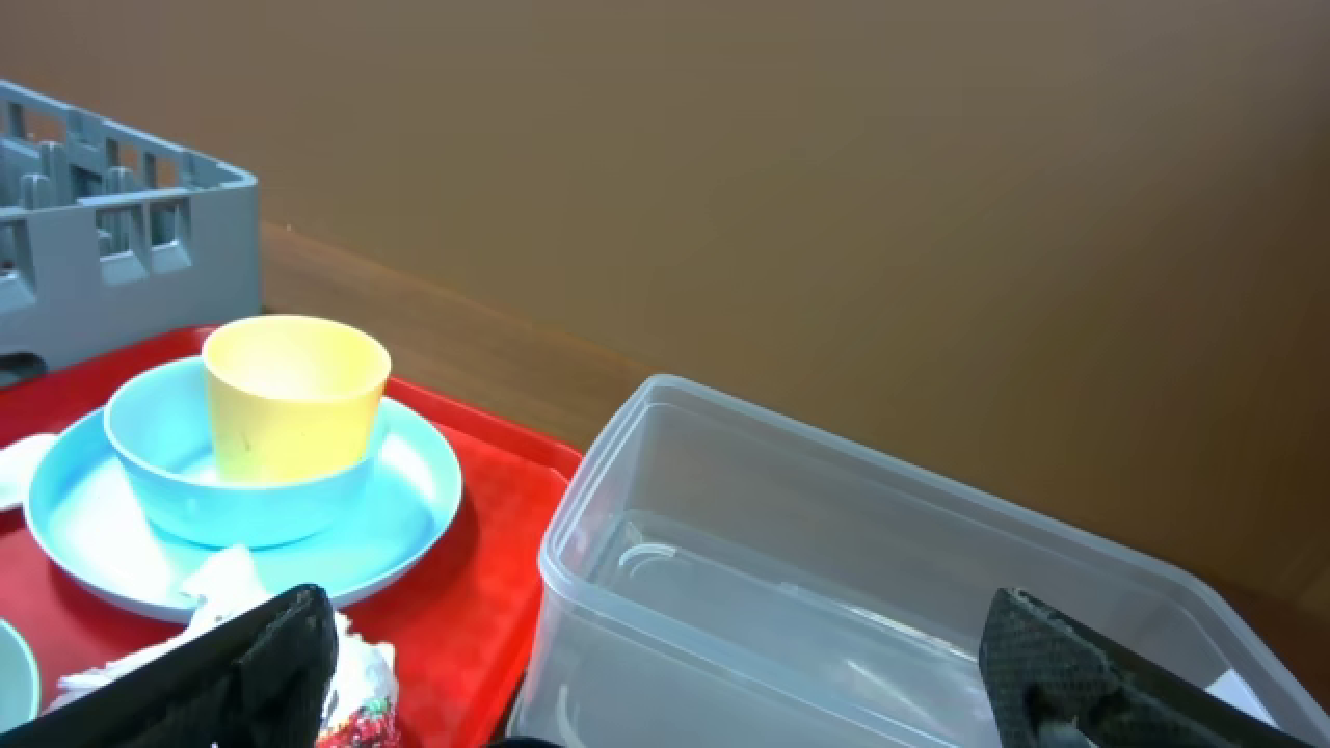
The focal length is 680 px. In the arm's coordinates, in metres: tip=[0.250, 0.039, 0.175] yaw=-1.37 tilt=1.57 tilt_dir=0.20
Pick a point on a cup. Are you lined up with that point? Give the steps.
Cup: pixel (298, 366)
Going straight down, the gripper lands: below the picture
Error right in the picture ≈ -0.144 m
Error up in the picture ≈ 0.209 m
Picture right, in the arm's axes = (cos(yaw), sin(yaw)) = (cos(-1.37), sin(-1.37)) = (0.199, -0.980)
Picture up, in the arm's axes = (-sin(yaw), cos(yaw)) = (0.980, 0.199)
Move = error right * picture right + error up * picture up = -0.144 * (0.199, -0.980) + 0.209 * (0.980, 0.199) = (0.176, 0.183) m
New position = tip + move = (0.250, 0.039) + (0.176, 0.183) = (0.426, 0.222) m
Distance to move = sqrt(0.176^2 + 0.183^2) = 0.254 m
Lined up (within 0.02 m)? 0.254 >= 0.02, so no
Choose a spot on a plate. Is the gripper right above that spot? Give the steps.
Plate: pixel (127, 559)
Going straight down, the gripper lands: below the picture
Error right in the picture ≈ -0.179 m
Error up in the picture ≈ 0.149 m
Picture right, in the arm's axes = (cos(yaw), sin(yaw)) = (cos(-1.37), sin(-1.37)) = (0.199, -0.980)
Picture up, in the arm's axes = (-sin(yaw), cos(yaw)) = (0.980, 0.199)
Move = error right * picture right + error up * picture up = -0.179 * (0.199, -0.980) + 0.149 * (0.980, 0.199) = (0.110, 0.205) m
New position = tip + move = (0.250, 0.039) + (0.110, 0.205) = (0.360, 0.244) m
Distance to move = sqrt(0.110^2 + 0.205^2) = 0.233 m
Lined up (within 0.02 m)? 0.233 >= 0.02, so no
